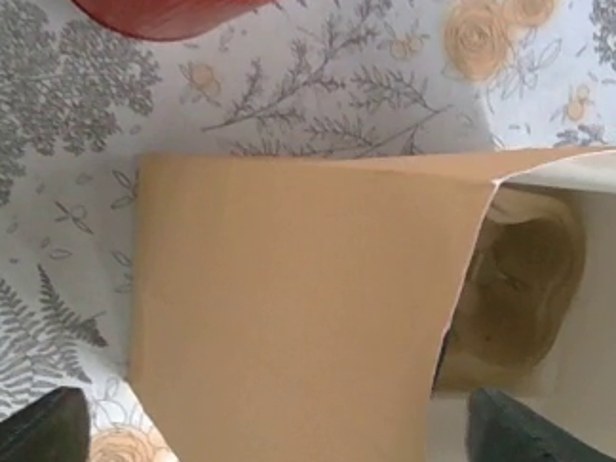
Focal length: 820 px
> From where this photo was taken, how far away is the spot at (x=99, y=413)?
0.387 meters
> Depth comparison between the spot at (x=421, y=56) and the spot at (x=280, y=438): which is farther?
the spot at (x=421, y=56)
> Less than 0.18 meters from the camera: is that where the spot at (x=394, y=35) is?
no
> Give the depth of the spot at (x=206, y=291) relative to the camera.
0.268 meters
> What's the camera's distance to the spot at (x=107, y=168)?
0.377 meters
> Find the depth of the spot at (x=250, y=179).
0.236 meters
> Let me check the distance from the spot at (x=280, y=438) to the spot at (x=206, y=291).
0.079 meters
